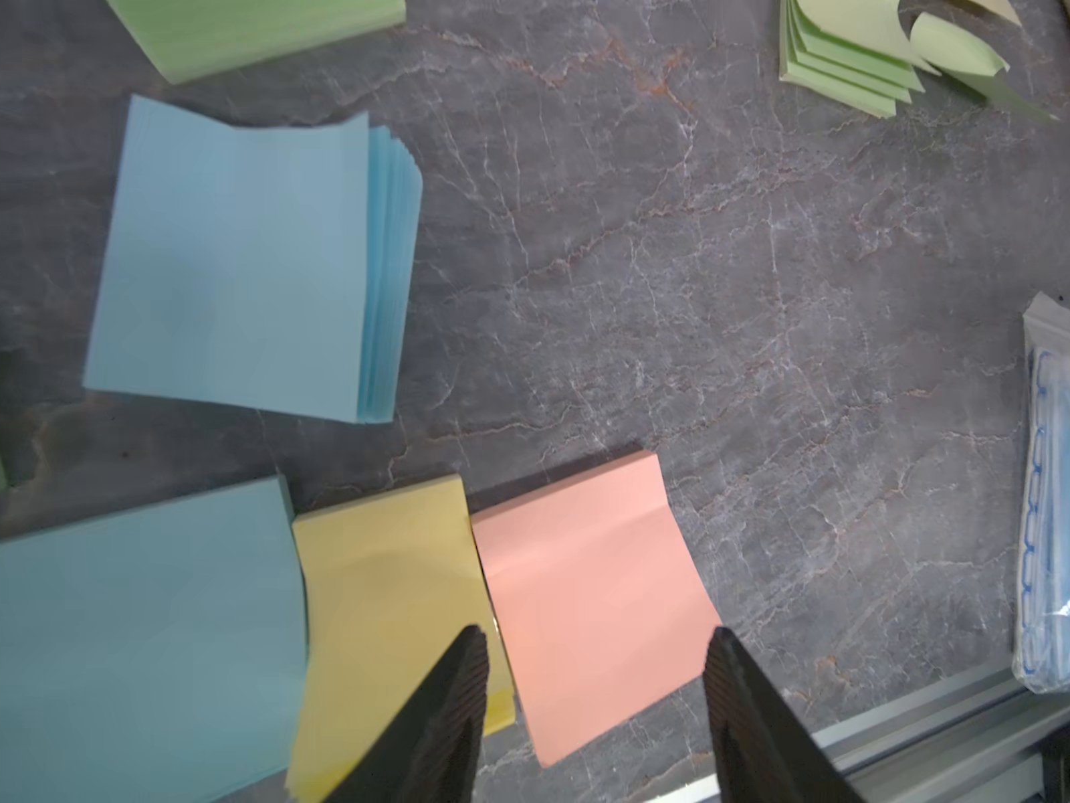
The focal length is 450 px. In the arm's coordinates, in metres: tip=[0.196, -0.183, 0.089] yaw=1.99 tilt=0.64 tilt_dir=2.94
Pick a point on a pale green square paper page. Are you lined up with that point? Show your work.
Pale green square paper page: pixel (197, 37)
Going straight down, the gripper lands at: (511, 556)
Gap right in the image ≈ -0.092 m
Gap up in the image ≈ 0.149 m
Image right, in the arm's axes = (cos(yaw), sin(yaw)) = (cos(1.99), sin(1.99)) = (-0.407, 0.913)
Image up, in the arm's axes = (-sin(yaw), cos(yaw)) = (-0.913, -0.407)
Move = gap right * image right + gap up * image up = -0.092 * (-0.407, 0.913) + 0.149 * (-0.913, -0.407) = (-0.099, -0.145) m
New position = tip + move = (0.196, -0.183) + (-0.099, -0.145) = (0.097, -0.328) m
Length of the move = sqrt((-0.099)^2 + (-0.145)^2) = 0.176 m
Lined up (within 0.02 m)? 0.176 >= 0.02, so no
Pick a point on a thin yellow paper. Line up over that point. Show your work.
Thin yellow paper: pixel (388, 556)
Going straight down, the gripper lands at: (511, 556)
Gap right in the image ≈ -0.041 m
Gap up in the image ≈ 0.005 m
Image right, in the arm's axes = (cos(yaw), sin(yaw)) = (cos(1.99), sin(1.99)) = (-0.407, 0.913)
Image up, in the arm's axes = (-sin(yaw), cos(yaw)) = (-0.913, -0.407)
Move = gap right * image right + gap up * image up = -0.041 * (-0.407, 0.913) + 0.005 * (-0.913, -0.407) = (0.012, -0.039) m
New position = tip + move = (0.196, -0.183) + (0.012, -0.039) = (0.208, -0.222) m
Length of the move = sqrt(0.012^2 + (-0.039)^2) = 0.041 m
Lined up to begin with (within 0.02 m)? 0.041 >= 0.02, so no
